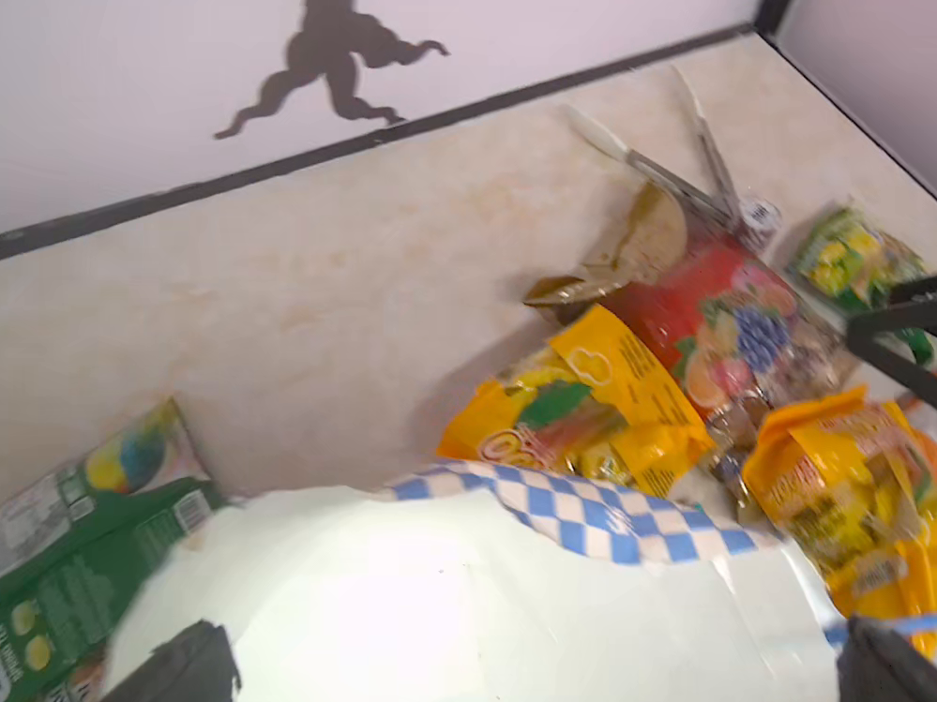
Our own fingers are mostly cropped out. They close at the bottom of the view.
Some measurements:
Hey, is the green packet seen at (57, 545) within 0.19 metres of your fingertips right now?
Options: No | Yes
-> No
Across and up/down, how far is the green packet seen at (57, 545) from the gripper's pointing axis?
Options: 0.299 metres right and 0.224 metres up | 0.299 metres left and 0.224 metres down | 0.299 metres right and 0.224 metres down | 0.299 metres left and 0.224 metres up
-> 0.299 metres left and 0.224 metres down
